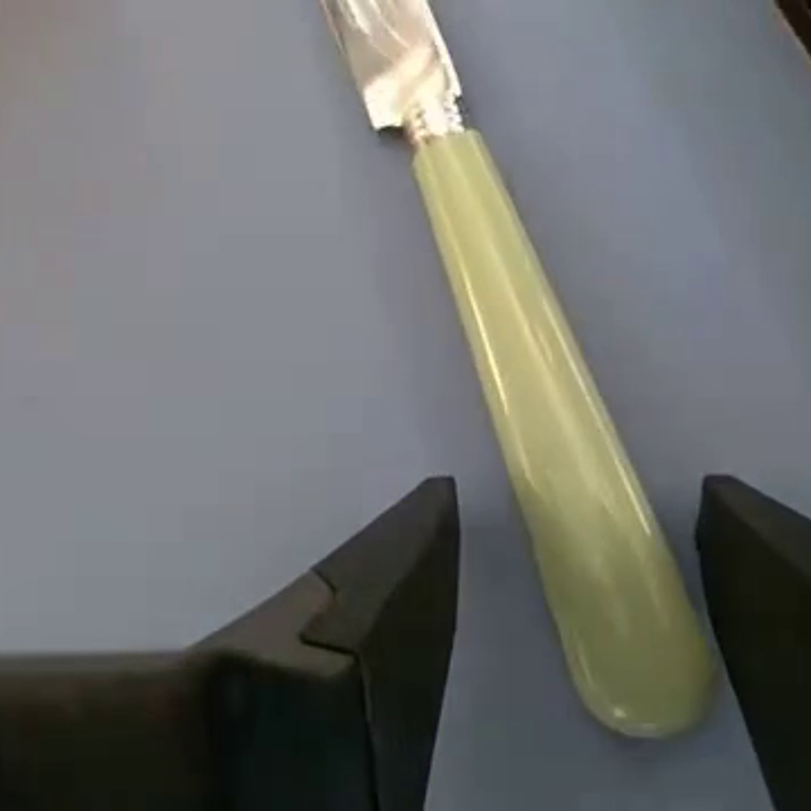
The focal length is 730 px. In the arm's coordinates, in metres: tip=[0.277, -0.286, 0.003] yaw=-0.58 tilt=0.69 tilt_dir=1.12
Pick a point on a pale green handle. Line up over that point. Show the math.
Pale green handle: pixel (553, 429)
Spot straight below the gripper: (572, 525)
Error right in the image ≈ -0.002 m
Error up in the image ≈ 0.014 m
Image right, in the arm's axes = (cos(yaw), sin(yaw)) = (cos(-0.58), sin(-0.58)) = (0.836, -0.548)
Image up, in the arm's axes = (-sin(yaw), cos(yaw)) = (0.548, 0.836)
Move = error right · image right + error up · image up = -0.002 · (0.836, -0.548) + 0.014 · (0.548, 0.836) = (0.006, 0.013) m
New position = tip + move = (0.277, -0.286) + (0.006, 0.013) = (0.283, -0.273) m
Length of the move = √(0.006² + 0.013²) = 0.014 m
Already lined up (within 0.02 m)? 0.014 < 0.02, so yes
